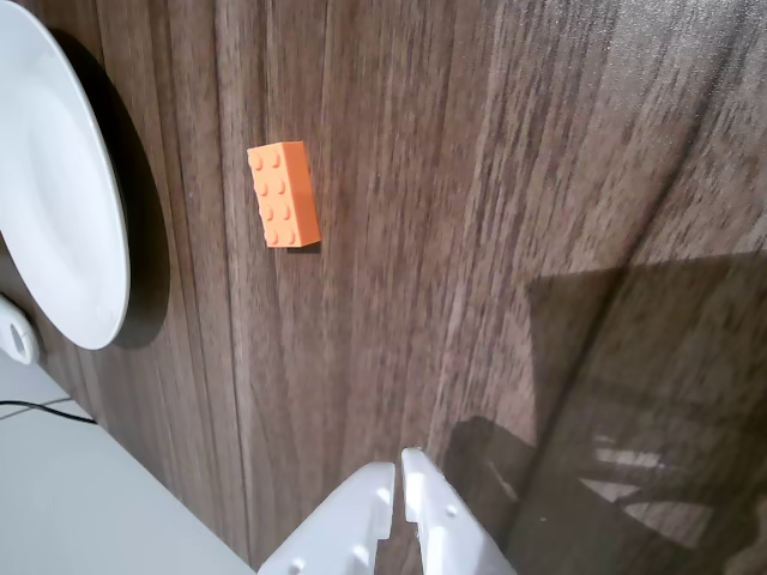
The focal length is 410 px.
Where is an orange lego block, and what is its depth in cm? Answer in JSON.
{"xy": [278, 164], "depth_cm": 13.2}
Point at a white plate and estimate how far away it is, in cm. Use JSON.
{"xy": [62, 227], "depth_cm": 27.6}
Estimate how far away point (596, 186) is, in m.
0.090
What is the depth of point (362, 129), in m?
0.122
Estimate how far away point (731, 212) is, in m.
0.078
